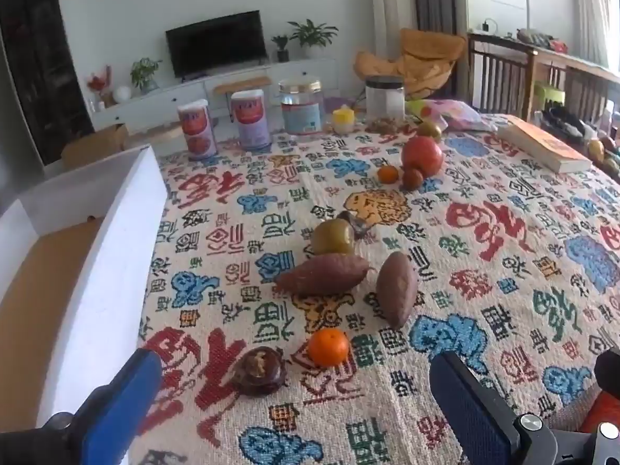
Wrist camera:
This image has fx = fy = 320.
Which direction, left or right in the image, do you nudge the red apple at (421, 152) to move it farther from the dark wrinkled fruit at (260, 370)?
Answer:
Right.
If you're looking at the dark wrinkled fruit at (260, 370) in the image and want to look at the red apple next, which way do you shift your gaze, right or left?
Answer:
Right.
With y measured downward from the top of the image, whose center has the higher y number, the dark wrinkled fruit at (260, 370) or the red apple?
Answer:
The dark wrinkled fruit.
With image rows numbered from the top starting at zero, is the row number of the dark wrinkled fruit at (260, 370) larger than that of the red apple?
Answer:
Yes.
